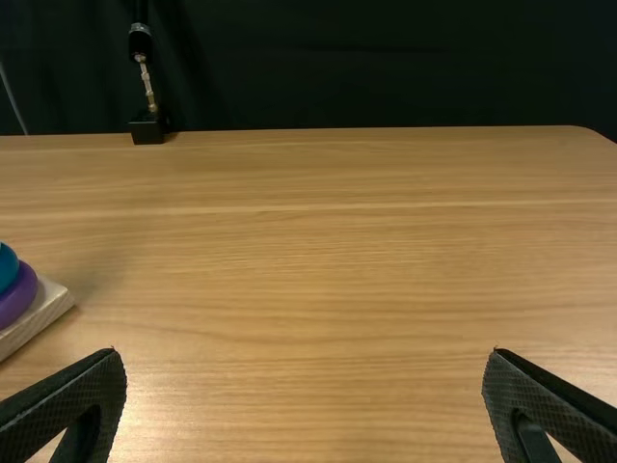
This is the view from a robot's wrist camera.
depth from camera for pixel x=146, y=175
(in metres) Leave out the unit.

0.487

Tell which is farther away: pixel x=479, y=259 or pixel x=543, y=180.

pixel x=543, y=180

Is pixel x=478, y=43 more distant from the camera than 0.3 m?

Yes.

Need depth of pixel x=395, y=372 from the camera. (in metres) Leave out the unit.

0.253

What depth does the camera see pixel x=225, y=323 at? (in metres) Leave out the unit.

0.289

Checking: how far is pixel x=608, y=277 from my camera right now? (in metres) Leave out the unit.

0.324

